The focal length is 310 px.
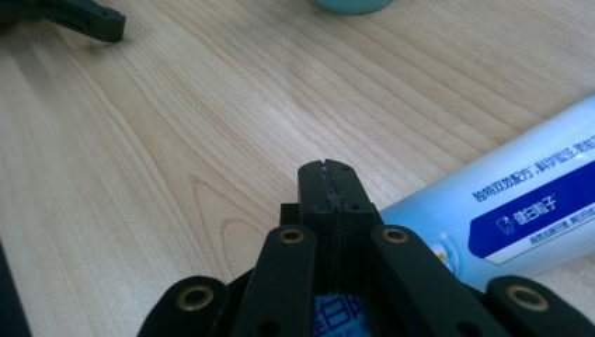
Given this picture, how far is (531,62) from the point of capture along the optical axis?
145mm

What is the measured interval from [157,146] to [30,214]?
0.079m

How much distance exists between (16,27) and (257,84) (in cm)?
21.9

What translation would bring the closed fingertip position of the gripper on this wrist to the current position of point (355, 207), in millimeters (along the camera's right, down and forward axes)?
(6, 4, -33)

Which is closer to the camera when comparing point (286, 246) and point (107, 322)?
point (286, 246)

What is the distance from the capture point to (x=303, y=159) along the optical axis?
148 mm

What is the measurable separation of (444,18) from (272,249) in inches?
6.42

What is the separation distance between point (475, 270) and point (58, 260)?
0.605 ft

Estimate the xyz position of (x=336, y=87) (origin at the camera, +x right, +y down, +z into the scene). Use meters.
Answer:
(0.021, -0.042, 0.161)

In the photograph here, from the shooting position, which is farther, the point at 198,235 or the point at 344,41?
the point at 344,41

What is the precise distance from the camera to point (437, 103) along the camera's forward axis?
146mm

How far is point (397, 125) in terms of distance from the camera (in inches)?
5.73

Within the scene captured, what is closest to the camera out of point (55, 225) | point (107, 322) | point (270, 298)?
point (270, 298)

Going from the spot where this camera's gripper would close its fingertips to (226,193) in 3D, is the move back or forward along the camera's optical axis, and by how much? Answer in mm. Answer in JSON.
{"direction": "forward", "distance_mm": 37}

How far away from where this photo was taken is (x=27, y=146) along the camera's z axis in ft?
0.615

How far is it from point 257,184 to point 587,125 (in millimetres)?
130

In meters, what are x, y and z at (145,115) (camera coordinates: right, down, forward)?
(-0.089, -0.031, 0.179)

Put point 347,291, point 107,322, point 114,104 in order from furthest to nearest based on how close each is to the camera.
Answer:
point 114,104 → point 107,322 → point 347,291

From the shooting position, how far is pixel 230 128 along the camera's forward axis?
0.163m

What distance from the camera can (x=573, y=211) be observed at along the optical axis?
9.4cm

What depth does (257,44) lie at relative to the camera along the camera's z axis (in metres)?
0.184

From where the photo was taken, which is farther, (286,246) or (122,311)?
(122,311)

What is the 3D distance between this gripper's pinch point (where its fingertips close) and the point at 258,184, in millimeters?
44

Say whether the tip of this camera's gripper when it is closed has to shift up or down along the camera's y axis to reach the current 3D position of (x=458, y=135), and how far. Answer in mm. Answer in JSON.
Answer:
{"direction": "up", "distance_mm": 21}

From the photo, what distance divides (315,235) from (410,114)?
3.94 inches

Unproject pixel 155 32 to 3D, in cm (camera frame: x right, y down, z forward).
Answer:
(-9.6, -9.2, 20.6)

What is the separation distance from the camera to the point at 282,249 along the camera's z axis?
0.066m
